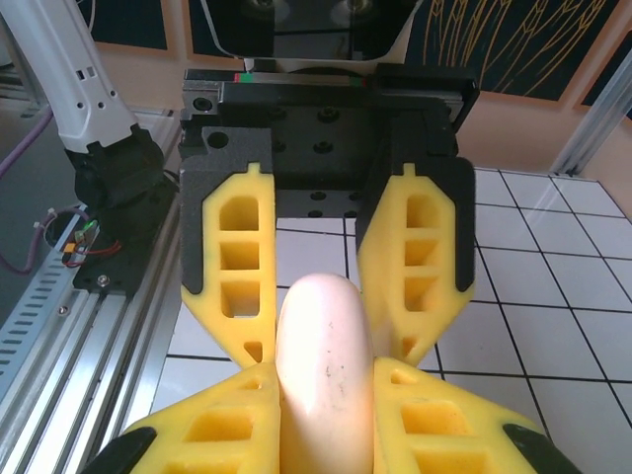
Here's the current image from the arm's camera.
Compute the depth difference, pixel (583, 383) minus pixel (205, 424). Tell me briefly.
372 millimetres, approximately.
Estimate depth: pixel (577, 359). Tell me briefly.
Close to 462 millimetres.
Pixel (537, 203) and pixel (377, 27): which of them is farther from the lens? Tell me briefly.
That would be pixel (537, 203).
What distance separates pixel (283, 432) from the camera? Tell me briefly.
The depth is 72 millimetres.
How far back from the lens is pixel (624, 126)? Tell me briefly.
692 millimetres or so.
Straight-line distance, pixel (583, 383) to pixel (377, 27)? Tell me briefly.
My estimate is 491 millimetres.
